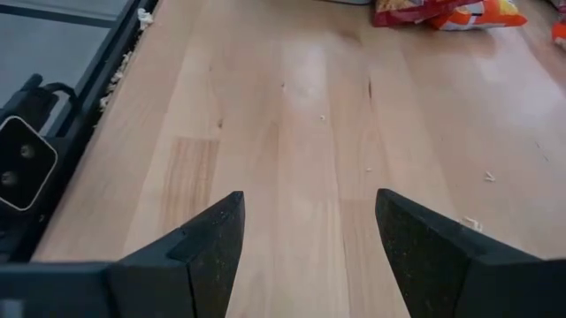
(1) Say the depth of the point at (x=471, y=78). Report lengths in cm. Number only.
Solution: 32.0
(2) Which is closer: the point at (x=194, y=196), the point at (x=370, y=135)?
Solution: point at (x=194, y=196)
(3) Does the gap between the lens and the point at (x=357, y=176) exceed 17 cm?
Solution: Yes
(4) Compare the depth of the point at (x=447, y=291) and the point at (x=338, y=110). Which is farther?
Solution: point at (x=338, y=110)
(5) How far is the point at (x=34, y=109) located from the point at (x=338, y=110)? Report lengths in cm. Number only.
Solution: 22.1
